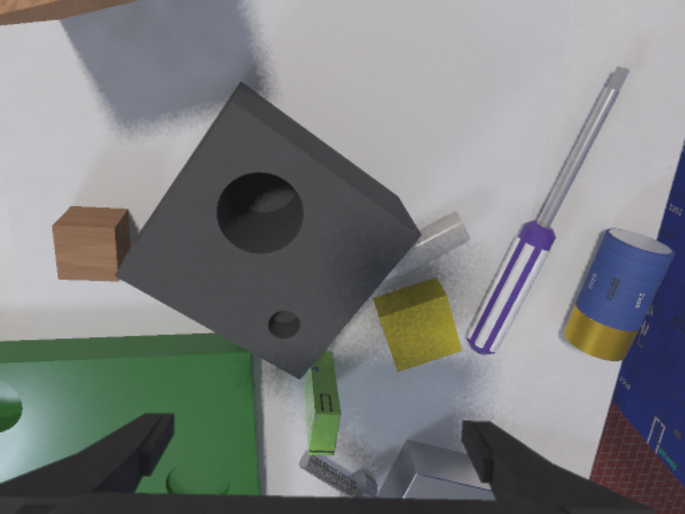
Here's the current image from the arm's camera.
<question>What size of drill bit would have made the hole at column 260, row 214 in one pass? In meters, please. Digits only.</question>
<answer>0.03</answer>
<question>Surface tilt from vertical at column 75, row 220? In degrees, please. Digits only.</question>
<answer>1</answer>
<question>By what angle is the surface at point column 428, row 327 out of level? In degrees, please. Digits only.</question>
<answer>0</answer>
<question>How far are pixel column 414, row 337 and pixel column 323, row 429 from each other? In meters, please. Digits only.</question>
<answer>0.06</answer>
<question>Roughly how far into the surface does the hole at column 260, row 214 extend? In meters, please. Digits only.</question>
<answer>0.05</answer>
